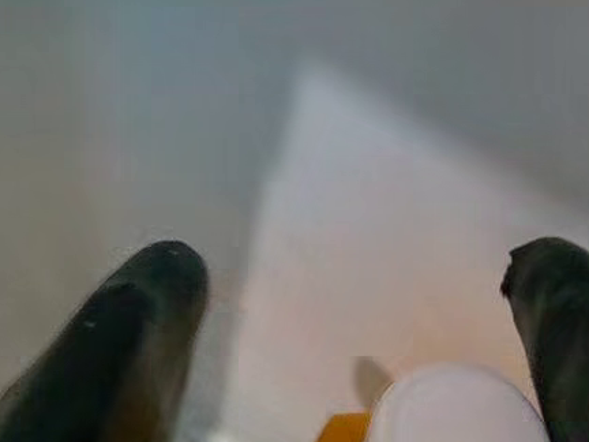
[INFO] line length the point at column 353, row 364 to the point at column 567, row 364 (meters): 0.120
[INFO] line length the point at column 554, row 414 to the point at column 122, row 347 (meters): 0.064
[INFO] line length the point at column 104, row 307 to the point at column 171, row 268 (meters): 0.015
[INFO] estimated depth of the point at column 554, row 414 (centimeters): 8.0
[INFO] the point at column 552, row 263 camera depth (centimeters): 8.6
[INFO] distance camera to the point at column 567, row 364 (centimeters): 7.6
